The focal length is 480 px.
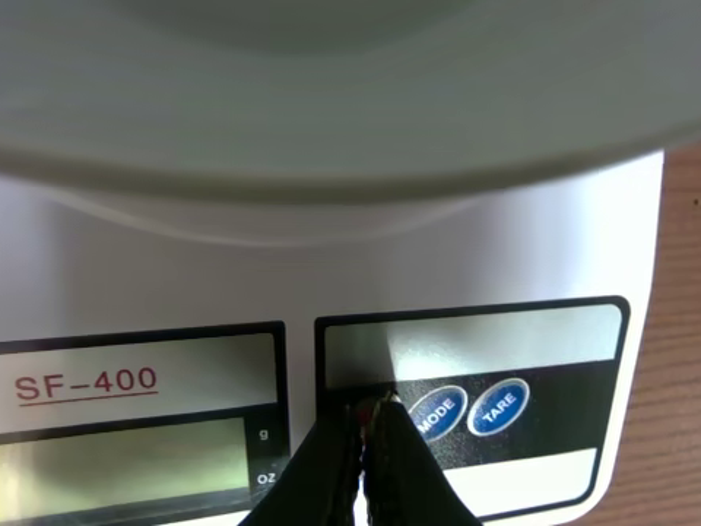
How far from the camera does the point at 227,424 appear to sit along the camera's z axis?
0.297 feet

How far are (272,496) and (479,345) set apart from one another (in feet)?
0.169

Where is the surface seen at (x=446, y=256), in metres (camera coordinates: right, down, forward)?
(0.018, -0.001, 0.090)

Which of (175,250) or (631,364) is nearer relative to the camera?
(175,250)

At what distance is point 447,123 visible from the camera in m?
0.085

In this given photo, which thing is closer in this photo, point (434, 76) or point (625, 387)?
point (434, 76)

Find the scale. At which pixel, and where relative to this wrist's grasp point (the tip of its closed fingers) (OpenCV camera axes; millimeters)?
[117,278], offset (-41, -31, -16)

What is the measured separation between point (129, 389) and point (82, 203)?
33mm

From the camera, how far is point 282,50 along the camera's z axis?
0.268 ft

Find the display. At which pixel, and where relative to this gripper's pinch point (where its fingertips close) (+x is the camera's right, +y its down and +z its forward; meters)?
(88, 468), offset (-0.051, 0.004, -0.007)

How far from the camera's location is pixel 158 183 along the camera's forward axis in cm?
7.5

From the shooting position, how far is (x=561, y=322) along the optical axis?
98 millimetres

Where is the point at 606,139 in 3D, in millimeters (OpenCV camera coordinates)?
(52, -25, 95)

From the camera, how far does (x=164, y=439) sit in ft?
0.292

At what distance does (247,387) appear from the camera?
89mm

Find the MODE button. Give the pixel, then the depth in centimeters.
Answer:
(435, 414), 9.8 centimeters

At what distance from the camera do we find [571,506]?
4.49 inches

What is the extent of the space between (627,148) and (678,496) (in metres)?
0.113

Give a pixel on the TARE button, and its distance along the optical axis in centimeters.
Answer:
(498, 405), 10.1 centimeters

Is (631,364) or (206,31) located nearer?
(206,31)

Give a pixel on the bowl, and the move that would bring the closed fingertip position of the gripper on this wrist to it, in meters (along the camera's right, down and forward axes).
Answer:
(336,73), offset (-0.005, -0.068, -0.010)
